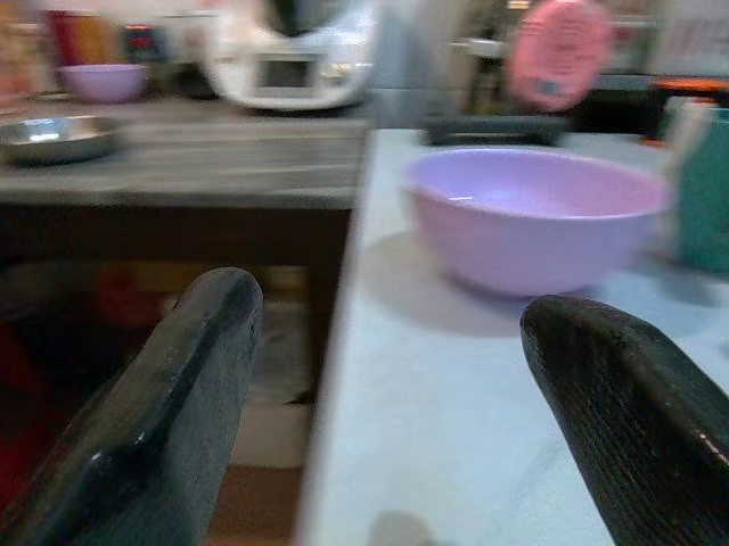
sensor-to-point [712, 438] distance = 2.2 inches.
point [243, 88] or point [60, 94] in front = Point [243, 88].
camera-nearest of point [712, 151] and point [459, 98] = Point [712, 151].
